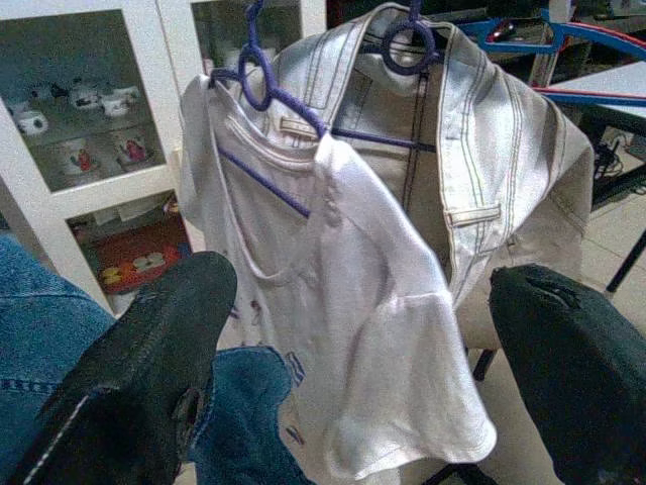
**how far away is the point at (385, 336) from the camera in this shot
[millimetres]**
About 264 millimetres from the camera.

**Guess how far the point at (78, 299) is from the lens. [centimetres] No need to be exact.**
That's 17 centimetres.

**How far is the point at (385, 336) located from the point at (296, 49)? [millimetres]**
222 millimetres

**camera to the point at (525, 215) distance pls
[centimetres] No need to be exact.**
Roughly 31 centimetres from the viewpoint.

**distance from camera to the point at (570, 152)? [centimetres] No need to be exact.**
About 33 centimetres.

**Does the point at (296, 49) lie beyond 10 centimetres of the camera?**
yes

